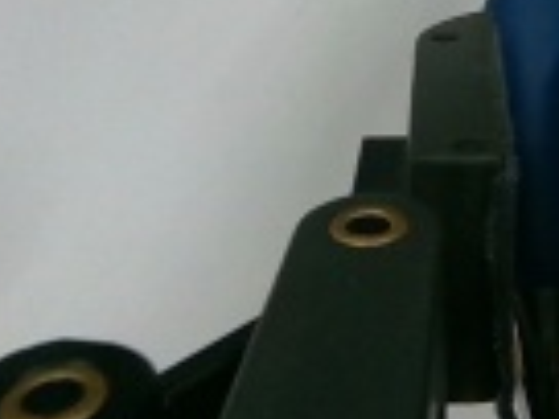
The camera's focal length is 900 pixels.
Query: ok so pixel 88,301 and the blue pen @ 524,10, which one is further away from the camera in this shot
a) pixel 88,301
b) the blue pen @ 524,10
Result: a) pixel 88,301
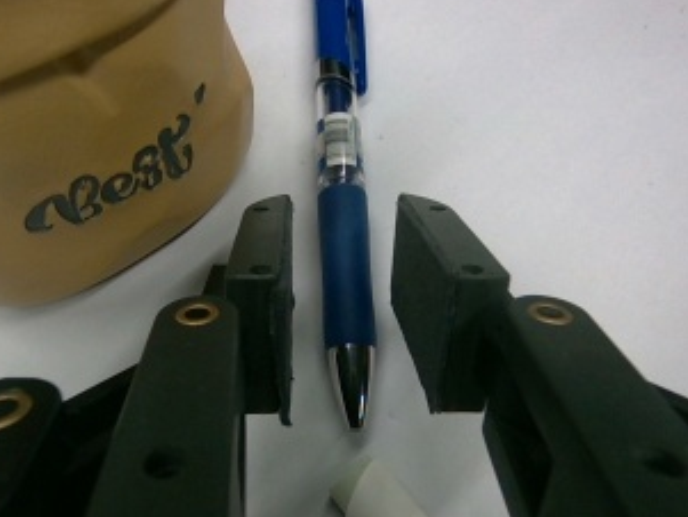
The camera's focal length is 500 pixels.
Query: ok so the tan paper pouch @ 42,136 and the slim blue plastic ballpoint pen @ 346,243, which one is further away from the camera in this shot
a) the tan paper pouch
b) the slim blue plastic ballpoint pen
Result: b) the slim blue plastic ballpoint pen
